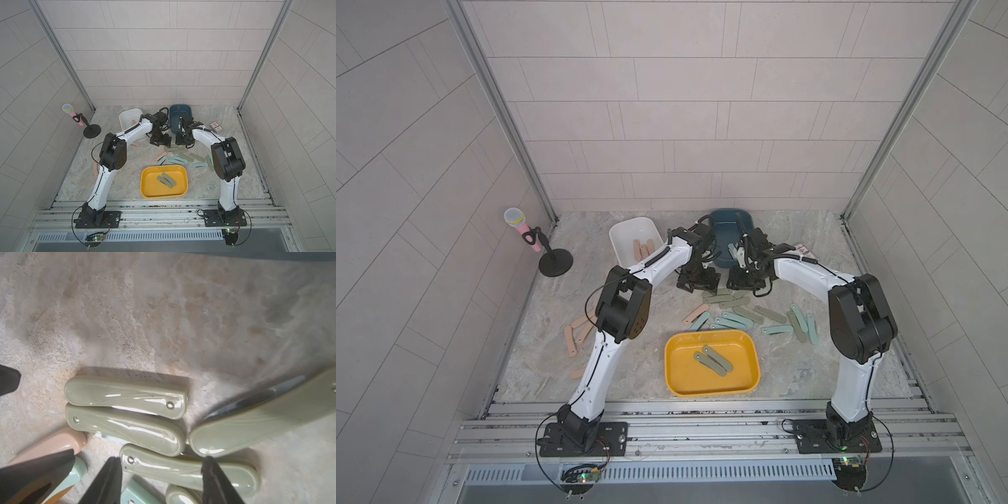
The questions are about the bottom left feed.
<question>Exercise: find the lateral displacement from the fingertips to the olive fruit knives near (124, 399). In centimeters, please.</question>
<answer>left by 2.9</answer>
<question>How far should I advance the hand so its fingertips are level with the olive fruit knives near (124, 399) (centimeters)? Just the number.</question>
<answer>6.1</answer>
